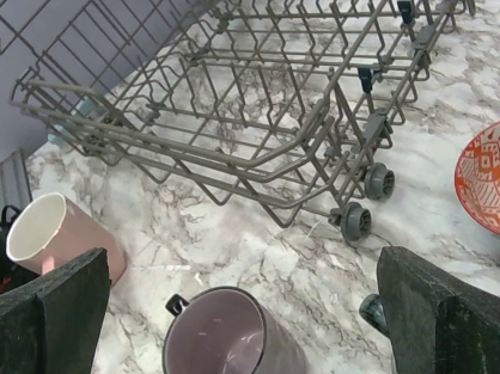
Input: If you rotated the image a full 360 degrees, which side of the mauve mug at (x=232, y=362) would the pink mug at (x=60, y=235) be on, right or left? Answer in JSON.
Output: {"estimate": "left"}
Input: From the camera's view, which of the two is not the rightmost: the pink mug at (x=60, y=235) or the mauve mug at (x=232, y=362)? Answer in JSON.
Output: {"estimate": "the pink mug"}
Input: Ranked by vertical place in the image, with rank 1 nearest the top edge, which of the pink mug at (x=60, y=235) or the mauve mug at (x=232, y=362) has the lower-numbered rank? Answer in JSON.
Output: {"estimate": "the pink mug"}
